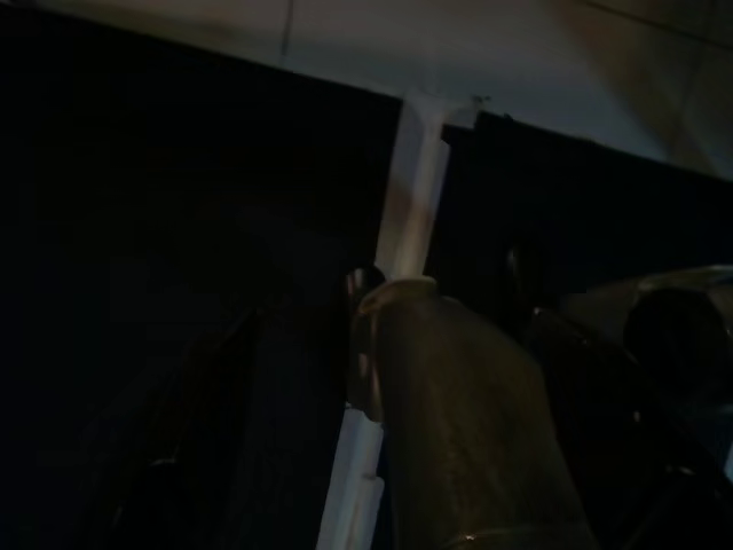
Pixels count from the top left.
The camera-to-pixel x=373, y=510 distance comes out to 67.2 cm.
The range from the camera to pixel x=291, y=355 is 61.7 cm.
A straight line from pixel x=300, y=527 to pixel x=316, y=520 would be 2.4 cm long.
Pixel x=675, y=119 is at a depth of 68.3 cm.
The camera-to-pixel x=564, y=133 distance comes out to 64.4 cm.
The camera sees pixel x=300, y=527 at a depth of 65.4 cm.
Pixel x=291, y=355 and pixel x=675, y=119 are 64.9 cm apart.
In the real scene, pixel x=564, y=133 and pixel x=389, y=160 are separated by 25.0 cm, point to point.
